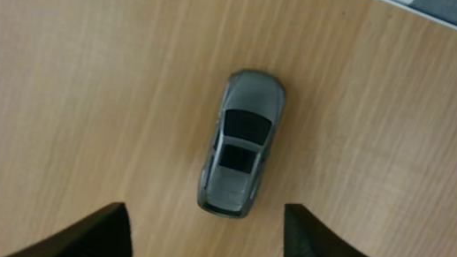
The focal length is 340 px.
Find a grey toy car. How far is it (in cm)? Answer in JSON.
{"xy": [254, 101], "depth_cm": 14.3}
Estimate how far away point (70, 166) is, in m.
0.170
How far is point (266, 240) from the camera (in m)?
0.170
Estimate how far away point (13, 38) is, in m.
0.160
